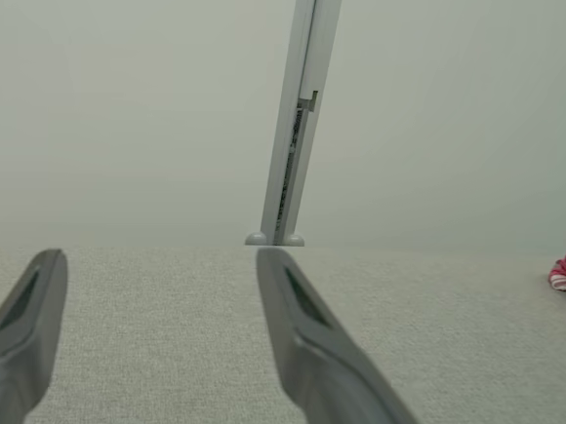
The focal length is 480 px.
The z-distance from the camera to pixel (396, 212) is 0.978 meters.
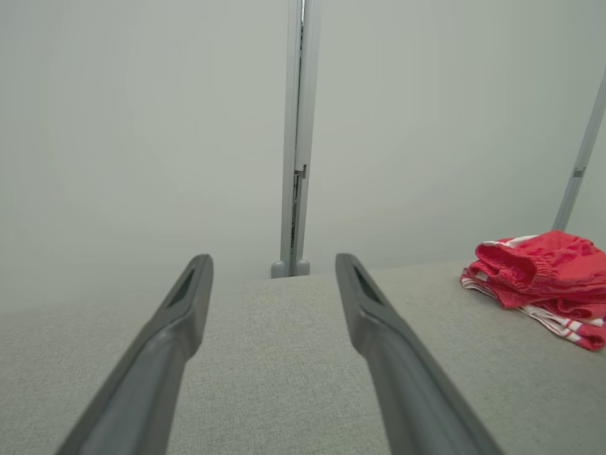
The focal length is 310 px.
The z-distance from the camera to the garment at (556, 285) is 0.396 meters.
